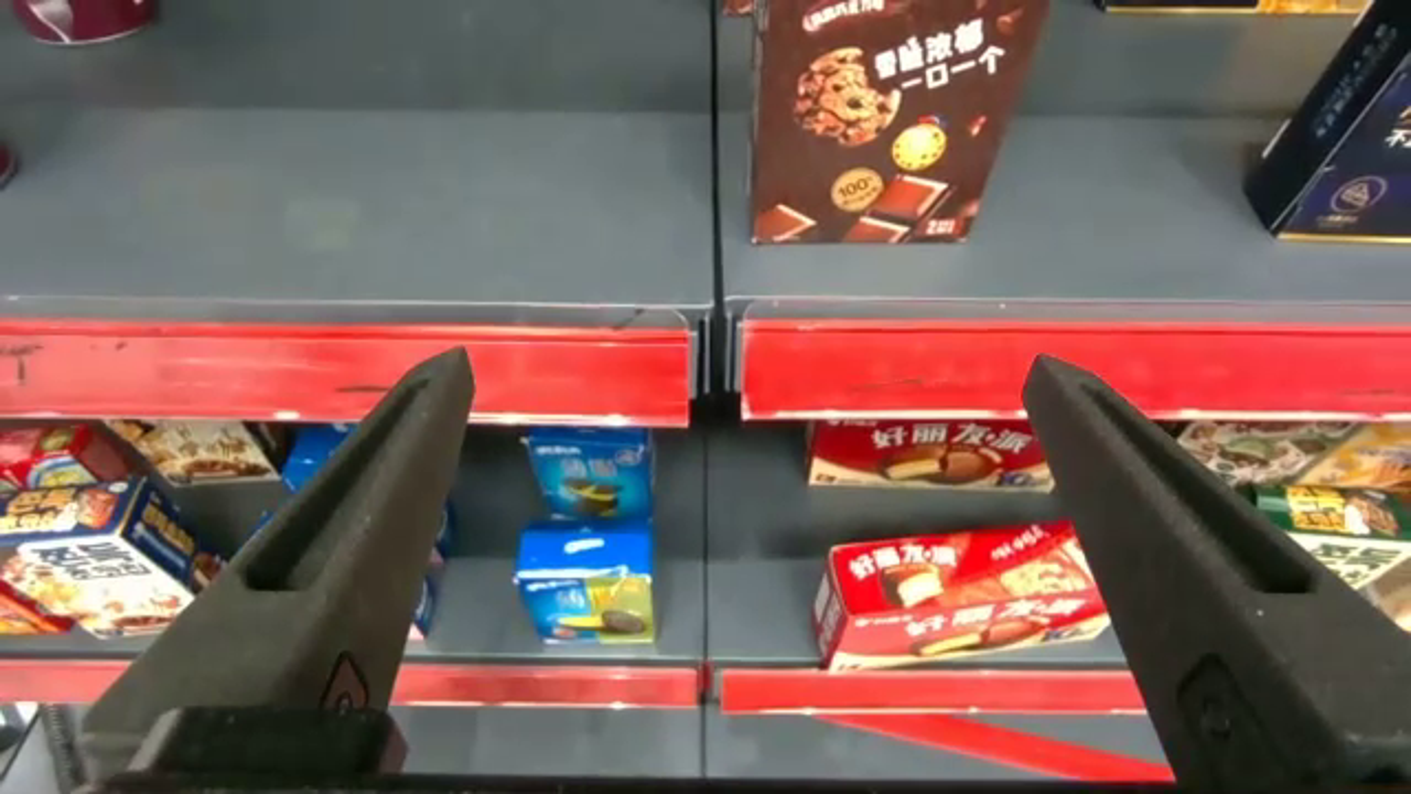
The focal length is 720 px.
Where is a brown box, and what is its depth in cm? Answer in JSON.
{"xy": [889, 76], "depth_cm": 25.3}
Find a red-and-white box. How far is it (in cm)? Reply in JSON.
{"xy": [938, 596], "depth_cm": 56.7}
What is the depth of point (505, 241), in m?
0.31
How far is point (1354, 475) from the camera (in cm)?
65.4
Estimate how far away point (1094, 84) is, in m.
0.40
